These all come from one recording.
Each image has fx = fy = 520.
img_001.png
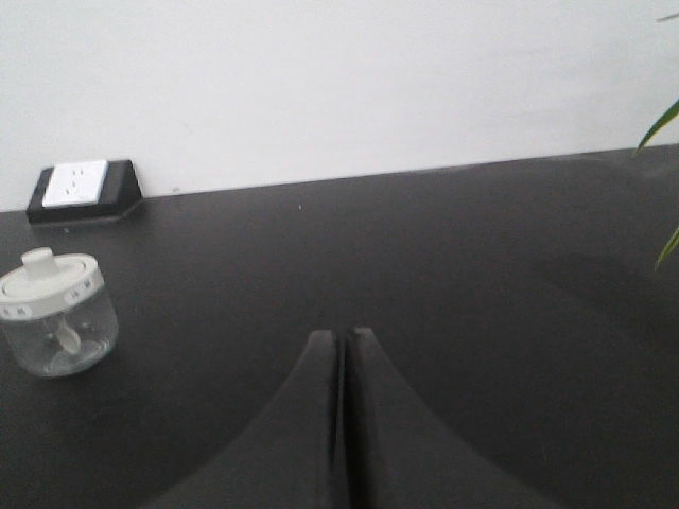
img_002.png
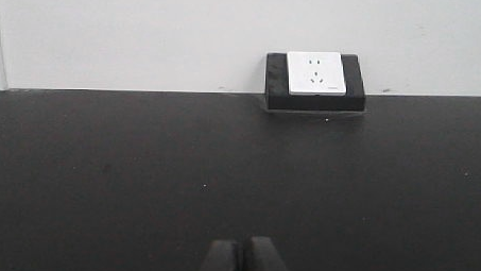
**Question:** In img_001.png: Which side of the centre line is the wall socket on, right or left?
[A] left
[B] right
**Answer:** A

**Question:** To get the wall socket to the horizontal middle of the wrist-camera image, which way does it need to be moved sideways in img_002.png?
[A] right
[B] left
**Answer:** B

